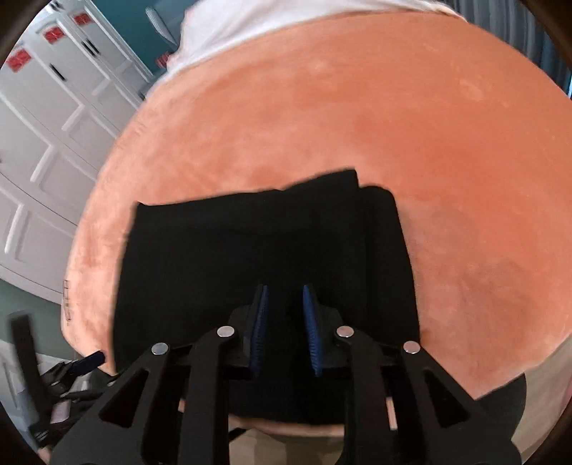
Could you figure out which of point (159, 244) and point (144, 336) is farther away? point (159, 244)
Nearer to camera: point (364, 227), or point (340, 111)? point (364, 227)
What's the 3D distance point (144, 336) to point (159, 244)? around 3.9 inches
